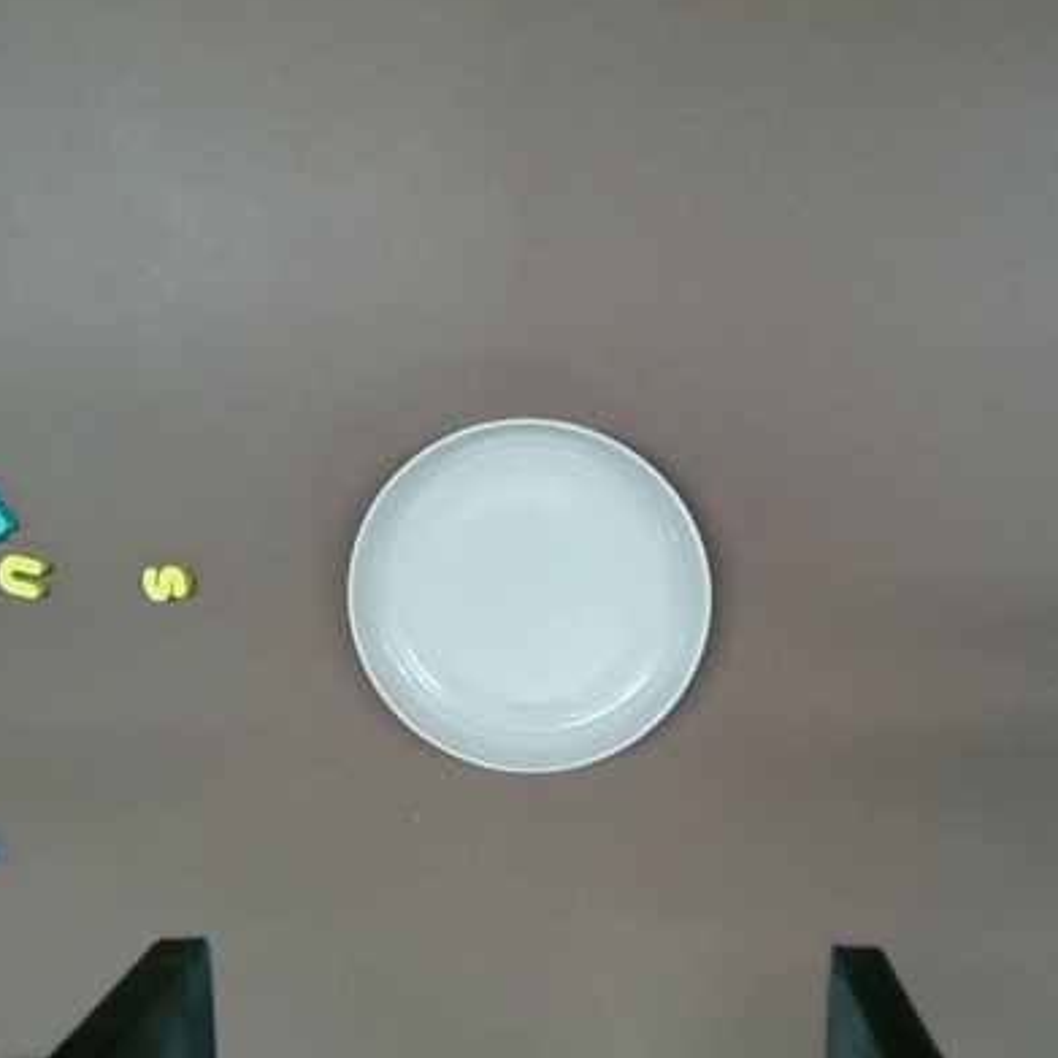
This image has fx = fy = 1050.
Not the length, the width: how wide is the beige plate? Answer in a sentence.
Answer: It's about 20.0 cm across.
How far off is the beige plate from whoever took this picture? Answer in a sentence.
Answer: The depth is 59.3 cm.
